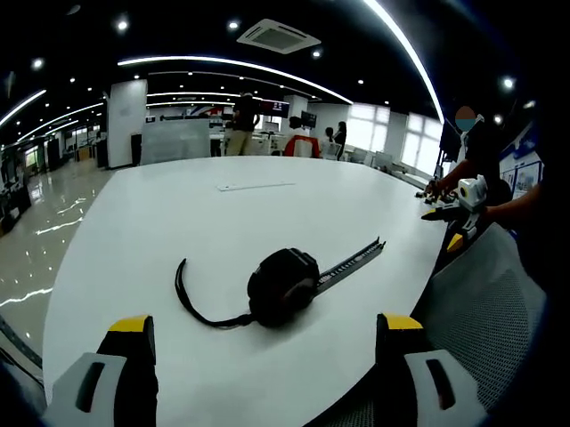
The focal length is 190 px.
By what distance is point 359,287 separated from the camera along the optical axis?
0.909ft

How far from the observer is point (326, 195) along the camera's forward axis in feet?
2.17

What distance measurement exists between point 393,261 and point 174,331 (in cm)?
41.7

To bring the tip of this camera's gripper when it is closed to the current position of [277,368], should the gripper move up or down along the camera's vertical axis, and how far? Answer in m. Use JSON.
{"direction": "down", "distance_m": 0.092}

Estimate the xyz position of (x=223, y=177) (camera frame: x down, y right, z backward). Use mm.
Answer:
(-191, -198, -708)

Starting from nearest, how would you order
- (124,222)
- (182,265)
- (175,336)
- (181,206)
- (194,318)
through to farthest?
(175,336) → (194,318) → (182,265) → (124,222) → (181,206)

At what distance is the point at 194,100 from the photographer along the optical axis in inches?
207.92

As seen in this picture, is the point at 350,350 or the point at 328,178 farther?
the point at 328,178

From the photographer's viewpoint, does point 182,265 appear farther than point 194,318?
Yes

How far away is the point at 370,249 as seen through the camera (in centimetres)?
35.9

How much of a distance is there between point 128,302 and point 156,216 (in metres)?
0.26

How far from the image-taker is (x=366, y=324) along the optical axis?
21.4cm

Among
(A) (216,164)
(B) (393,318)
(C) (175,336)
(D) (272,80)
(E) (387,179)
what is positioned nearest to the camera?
(B) (393,318)

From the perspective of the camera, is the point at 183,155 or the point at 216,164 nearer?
the point at 216,164

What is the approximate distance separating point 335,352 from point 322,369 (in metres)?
0.03

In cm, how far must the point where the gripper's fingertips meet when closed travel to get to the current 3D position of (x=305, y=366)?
11.0

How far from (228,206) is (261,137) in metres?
3.67

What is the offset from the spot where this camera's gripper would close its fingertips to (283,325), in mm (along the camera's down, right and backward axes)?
(64, 8, -96)

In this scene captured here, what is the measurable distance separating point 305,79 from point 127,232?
6025 millimetres

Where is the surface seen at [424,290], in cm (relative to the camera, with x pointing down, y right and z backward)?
(12.7, 29.5, -27.0)

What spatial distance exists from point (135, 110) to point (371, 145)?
25.365ft

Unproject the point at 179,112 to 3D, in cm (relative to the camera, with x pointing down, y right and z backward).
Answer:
(-412.9, -344.7, -533.6)

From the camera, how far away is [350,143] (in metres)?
5.98

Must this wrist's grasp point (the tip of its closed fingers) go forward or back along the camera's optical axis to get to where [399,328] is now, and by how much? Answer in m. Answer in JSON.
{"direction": "back", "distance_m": 0.042}

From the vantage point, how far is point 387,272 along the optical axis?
0.32 m

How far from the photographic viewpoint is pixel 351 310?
23.5 cm

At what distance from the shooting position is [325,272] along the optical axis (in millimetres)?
292
